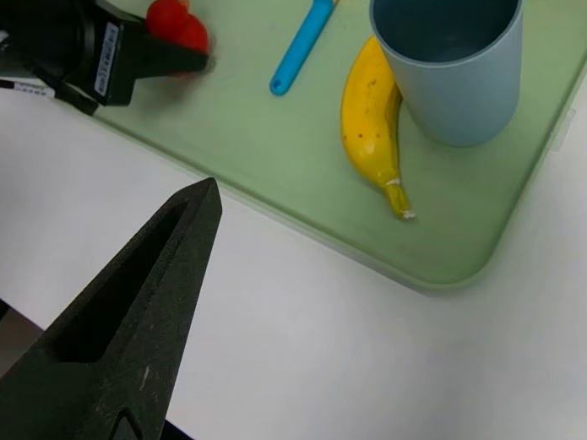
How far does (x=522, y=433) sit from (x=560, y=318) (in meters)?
0.06

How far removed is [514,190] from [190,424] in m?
0.24

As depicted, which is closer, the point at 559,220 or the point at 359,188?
the point at 559,220

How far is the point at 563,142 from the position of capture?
0.31m

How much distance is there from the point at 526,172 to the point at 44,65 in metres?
0.28

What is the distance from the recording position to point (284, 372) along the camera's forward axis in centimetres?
33.2

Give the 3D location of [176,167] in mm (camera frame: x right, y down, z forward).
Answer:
(-80, -37, 405)

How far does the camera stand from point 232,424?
33.5 cm

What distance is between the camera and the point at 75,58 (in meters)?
0.33

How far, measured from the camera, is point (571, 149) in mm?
304

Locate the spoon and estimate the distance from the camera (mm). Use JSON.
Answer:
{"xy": [317, 21], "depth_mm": 382}

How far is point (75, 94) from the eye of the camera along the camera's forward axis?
335mm

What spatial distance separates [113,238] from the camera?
16.06 inches

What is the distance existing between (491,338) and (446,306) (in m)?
0.03

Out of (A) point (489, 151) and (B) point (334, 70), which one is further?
(B) point (334, 70)

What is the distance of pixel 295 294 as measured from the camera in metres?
0.34

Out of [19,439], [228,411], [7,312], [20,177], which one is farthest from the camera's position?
[7,312]

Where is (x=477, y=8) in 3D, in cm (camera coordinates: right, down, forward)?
(10.0, -11.5, 28.5)
